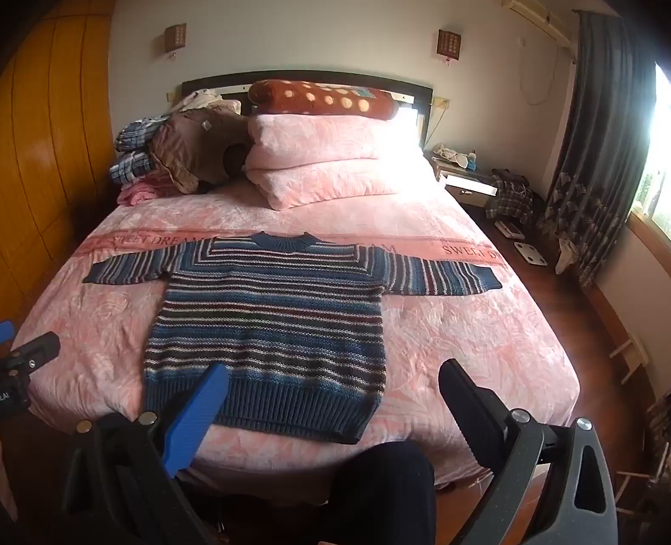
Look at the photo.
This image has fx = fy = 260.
Depth to the surface at column 124, row 240, please.
Answer:
Roughly 74 centimeters.
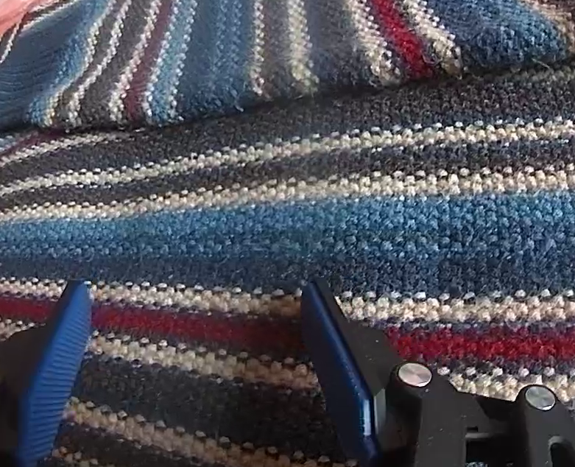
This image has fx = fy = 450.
Depth to the surface at column 324, row 265, please.
Answer:
Roughly 14 centimeters.
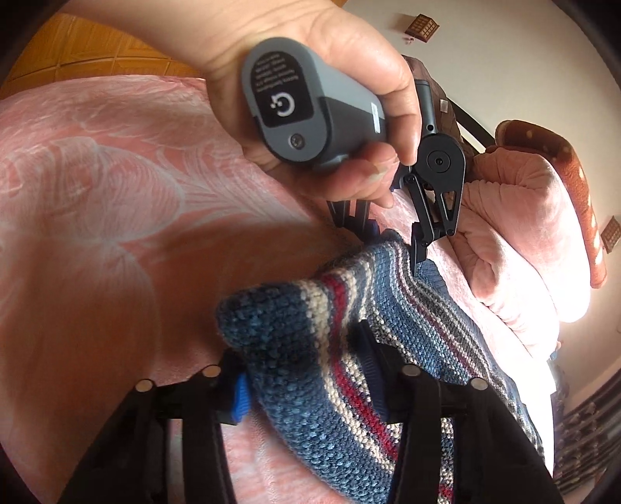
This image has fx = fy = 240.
Depth to the surface at column 285, row 304, please.
Answer:
Roughly 9 centimeters.
